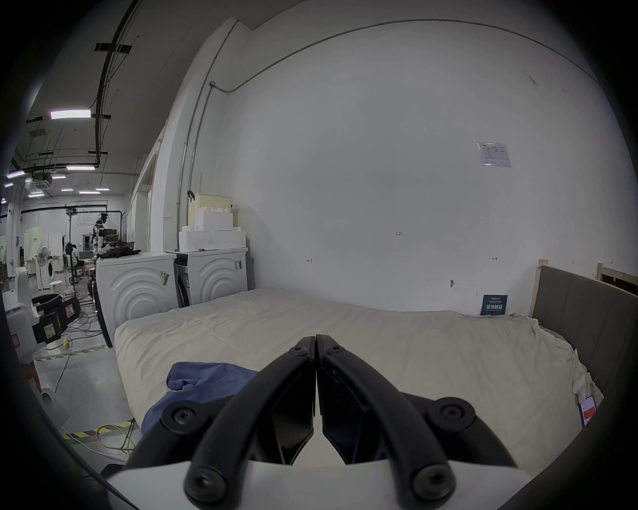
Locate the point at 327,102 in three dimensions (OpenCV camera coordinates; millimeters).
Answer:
(63, -1257, 1215)

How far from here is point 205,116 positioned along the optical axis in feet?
5.674

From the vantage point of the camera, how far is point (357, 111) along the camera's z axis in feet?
3.642

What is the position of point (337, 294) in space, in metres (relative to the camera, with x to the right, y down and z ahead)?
(0.127, 0.275, 1.305)

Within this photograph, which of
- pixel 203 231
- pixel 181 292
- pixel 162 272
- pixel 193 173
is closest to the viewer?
pixel 162 272

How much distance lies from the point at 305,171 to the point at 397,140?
72.0 cm

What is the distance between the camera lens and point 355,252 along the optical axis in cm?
122.6

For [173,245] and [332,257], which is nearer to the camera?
[332,257]

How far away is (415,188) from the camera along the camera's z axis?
0.996 m

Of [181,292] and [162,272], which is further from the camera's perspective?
[181,292]

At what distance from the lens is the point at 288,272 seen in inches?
59.58

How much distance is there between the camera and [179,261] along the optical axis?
1.144 metres

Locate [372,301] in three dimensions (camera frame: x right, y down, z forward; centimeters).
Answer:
(34.9, 29.8, 117.7)

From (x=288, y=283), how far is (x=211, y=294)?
625 mm

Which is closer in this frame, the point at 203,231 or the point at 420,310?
the point at 420,310

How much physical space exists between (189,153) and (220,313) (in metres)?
1.977

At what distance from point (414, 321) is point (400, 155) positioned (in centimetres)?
98.3

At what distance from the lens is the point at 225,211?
1431 mm

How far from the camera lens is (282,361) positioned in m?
0.076

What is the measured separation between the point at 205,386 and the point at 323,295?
1044mm

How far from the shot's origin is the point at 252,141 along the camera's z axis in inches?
65.44

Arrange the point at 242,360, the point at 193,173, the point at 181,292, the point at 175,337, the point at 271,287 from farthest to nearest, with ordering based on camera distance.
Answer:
the point at 193,173 → the point at 271,287 → the point at 181,292 → the point at 175,337 → the point at 242,360

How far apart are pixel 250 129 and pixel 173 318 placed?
192.8 centimetres
